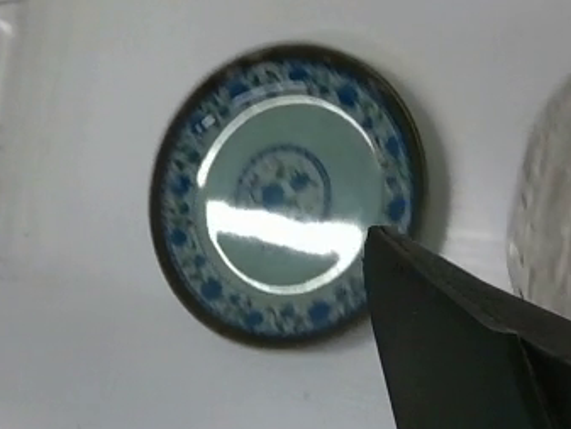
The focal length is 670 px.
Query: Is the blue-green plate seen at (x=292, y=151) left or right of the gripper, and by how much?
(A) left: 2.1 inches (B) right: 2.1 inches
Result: (B) right: 2.1 inches
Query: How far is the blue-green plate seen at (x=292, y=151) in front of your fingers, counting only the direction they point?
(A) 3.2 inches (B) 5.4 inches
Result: (B) 5.4 inches
